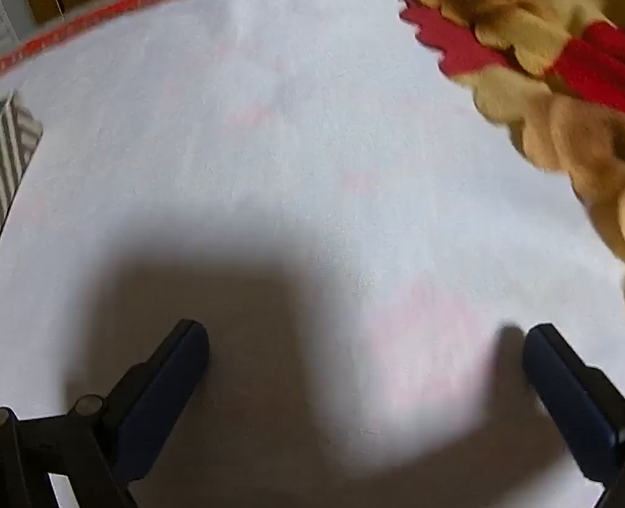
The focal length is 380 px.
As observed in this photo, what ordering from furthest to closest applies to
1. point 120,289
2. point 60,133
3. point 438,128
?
point 60,133, point 438,128, point 120,289

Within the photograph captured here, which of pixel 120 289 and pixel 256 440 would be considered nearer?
pixel 256 440

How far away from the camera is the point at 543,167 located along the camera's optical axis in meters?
0.131

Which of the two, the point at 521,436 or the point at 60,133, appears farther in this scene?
the point at 60,133

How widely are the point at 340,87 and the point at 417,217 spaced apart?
0.263 ft

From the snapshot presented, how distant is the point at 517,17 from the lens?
15.7cm

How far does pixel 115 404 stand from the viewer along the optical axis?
7.2cm

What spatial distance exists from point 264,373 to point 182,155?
10.0 centimetres

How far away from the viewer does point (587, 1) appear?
0.161 metres

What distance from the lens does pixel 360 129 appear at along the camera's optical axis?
0.499 ft

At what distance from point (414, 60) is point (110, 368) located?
0.196 meters

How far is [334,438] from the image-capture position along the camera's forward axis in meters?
0.098

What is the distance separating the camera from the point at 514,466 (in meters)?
0.086

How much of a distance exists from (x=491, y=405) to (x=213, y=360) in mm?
85

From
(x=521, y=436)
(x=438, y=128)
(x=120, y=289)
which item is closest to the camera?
(x=521, y=436)

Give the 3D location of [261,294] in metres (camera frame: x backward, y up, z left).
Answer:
(-0.122, -0.013, 0.017)

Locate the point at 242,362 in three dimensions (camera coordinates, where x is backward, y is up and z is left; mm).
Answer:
(-112, -33, 22)

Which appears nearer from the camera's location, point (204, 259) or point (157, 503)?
point (157, 503)

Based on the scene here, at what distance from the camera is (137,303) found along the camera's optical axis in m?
0.124

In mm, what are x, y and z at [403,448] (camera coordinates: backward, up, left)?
(-94, -55, -23)

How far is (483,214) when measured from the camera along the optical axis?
4.99 inches

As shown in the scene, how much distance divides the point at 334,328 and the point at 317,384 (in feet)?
0.060

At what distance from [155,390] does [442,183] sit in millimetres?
118
